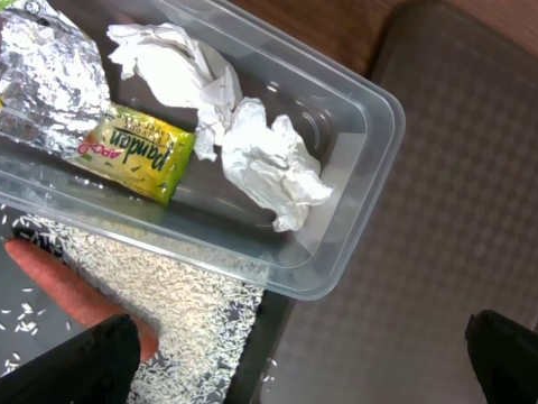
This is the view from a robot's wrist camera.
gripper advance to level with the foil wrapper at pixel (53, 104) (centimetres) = 17.3
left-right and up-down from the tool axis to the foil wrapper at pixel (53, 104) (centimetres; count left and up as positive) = +16.5, +2.5
